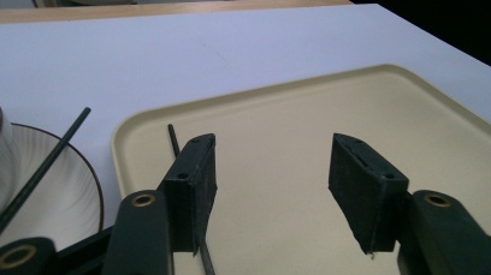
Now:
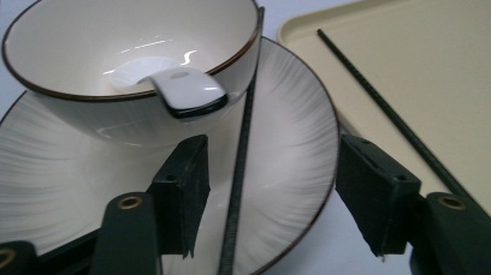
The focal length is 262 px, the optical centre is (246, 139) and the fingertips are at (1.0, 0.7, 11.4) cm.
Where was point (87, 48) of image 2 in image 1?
out of view
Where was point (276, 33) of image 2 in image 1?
[111, 133]
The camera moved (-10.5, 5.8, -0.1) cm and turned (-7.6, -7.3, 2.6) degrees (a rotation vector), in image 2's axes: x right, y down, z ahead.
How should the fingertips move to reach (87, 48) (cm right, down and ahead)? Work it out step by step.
Match in image 1: out of view, so can't triangulate
Depth by eye ≈ 15.1 cm
Right of the camera = (x - centre x) × depth / focal length = (87 - 246) × 15.1 / 262 = -9.2 cm
Down from the camera = (y - centre y) × depth / focal length = (48 - 139) × 15.1 / 262 = -5.2 cm
Offset = (right, down, depth) - fingertips = (-9.2, -5.2, 15.1) - (1.0, 0.7, 11.4) = (-10.2, -5.9, 3.7) cm
Would the fingertips close on that exact spot? no
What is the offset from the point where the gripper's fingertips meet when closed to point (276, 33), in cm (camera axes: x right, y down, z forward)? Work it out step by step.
Match in image 1: (111, 133)
Lens distortion: small
Corrected for the turn = (111, 133) rotated by (7.6, 7.3, -2.6) degrees = (149, 104)
Disparity in x = 149 - 276 = -127 px
Pixels from centre = 149 - 246 = -97 px
Depth = (focal length × move right - pixels from centre × move ahead) / disparity = (262 × (-10.5) - (-97) × (-0.1)) / (-127) = (-2751 - 9.7) / (-127) = -2760.7 / (-127) = 21.7 cm
Right of the camera = (x - centre x) × depth / focal length = (276 - 246) × 21.7 / 262 = 2.5 cm
Down from the camera = (y - centre y) × depth / focal length = (33 - 139) × 21.7 / 262 = -8.8 cm
Offset = (right, down, depth) - fingertips = (2.5, -8.8, 21.7) - (1.0, 0.7, 11.4) = (1.5, -9.5, 10.3) cm
Would the fingertips close on that exact spot? no
